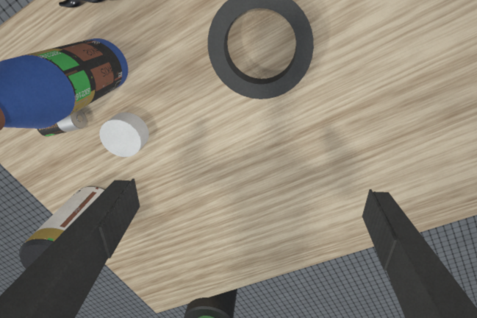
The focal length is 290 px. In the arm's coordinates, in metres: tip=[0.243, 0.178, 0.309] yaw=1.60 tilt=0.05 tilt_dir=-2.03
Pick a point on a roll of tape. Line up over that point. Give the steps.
Roll of tape: at (223, 53)
Going straight down, the gripper lands at: (269, 72)
Offset right in the image ≈ -0.048 m
Offset up in the image ≈ 0.023 m
Image right, in the arm's axes = (cos(yaw), sin(yaw)) = (cos(1.60), sin(1.60)) = (-0.029, 1.000)
Image up, in the arm's axes = (-sin(yaw), cos(yaw)) = (-1.000, -0.029)
Move = offset right * image right + offset up * image up = -0.048 * (-0.029, 1.000) + 0.023 * (-1.000, -0.029) = (-0.022, -0.049) m
Target = tip + move = (0.243, 0.178) + (-0.022, -0.049) = (0.221, 0.129) m
Length of the move = sqrt((-0.022)^2 + (-0.049)^2) = 0.054 m
Already lined up (within 0.02 m)? 0.054 >= 0.02, so no
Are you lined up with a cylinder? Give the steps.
Cylinder: at (124, 134)
Going straight down, the gripper lands at: (269, 72)
Offset right in the image ≈ -0.171 m
Offset up in the image ≈ -0.079 m
Image right, in the arm's axes = (cos(yaw), sin(yaw)) = (cos(1.60), sin(1.60)) = (-0.029, 1.000)
Image up, in the arm's axes = (-sin(yaw), cos(yaw)) = (-1.000, -0.029)
Move = offset right * image right + offset up * image up = -0.171 * (-0.029, 1.000) + (-0.079) * (-1.000, -0.029) = (0.084, -0.169) m
Target = tip + move = (0.243, 0.178) + (0.084, -0.169) = (0.327, 0.009) m
Length of the move = sqrt(0.084^2 + (-0.169)^2) = 0.189 m
Lined up (within 0.02 m)? 0.189 >= 0.02, so no
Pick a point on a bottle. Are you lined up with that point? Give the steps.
Bottle: at (39, 88)
Going straight down, the gripper lands at: (269, 72)
Offset right in the image ≈ -0.174 m
Offset up in the image ≈ 0.009 m, ignoring height (the point only appears below the landing spot because of the viewpoint)
Image right, in the arm's axes = (cos(yaw), sin(yaw)) = (cos(1.60), sin(1.60)) = (-0.029, 1.000)
Image up, in the arm's axes = (-sin(yaw), cos(yaw)) = (-1.000, -0.029)
Move = offset right * image right + offset up * image up = -0.174 * (-0.029, 1.000) + 0.009 * (-1.000, -0.029) = (-0.004, -0.174) m
Target = tip + move = (0.243, 0.178) + (-0.004, -0.174) = (0.239, 0.004) m
Length of the move = sqrt((-0.004)^2 + (-0.174)^2) = 0.174 m
Lined up (within 0.02 m)? 0.174 >= 0.02, so no
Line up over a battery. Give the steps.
Battery: at (66, 124)
Going straight down, the gripper lands at: (269, 72)
Offset right in the image ≈ -0.241 m
Offset up in the image ≈ -0.071 m
Image right, in the arm's axes = (cos(yaw), sin(yaw)) = (cos(1.60), sin(1.60)) = (-0.029, 1.000)
Image up, in the arm's axes = (-sin(yaw), cos(yaw)) = (-1.000, -0.029)
Move = offset right * image right + offset up * image up = -0.241 * (-0.029, 1.000) + (-0.071) * (-1.000, -0.029) = (0.078, -0.239) m
Target = tip + move = (0.243, 0.178) + (0.078, -0.239) = (0.321, -0.061) m
Length of the move = sqrt(0.078^2 + (-0.239)^2) = 0.251 m
Already lined up (within 0.02 m)? 0.251 >= 0.02, so no
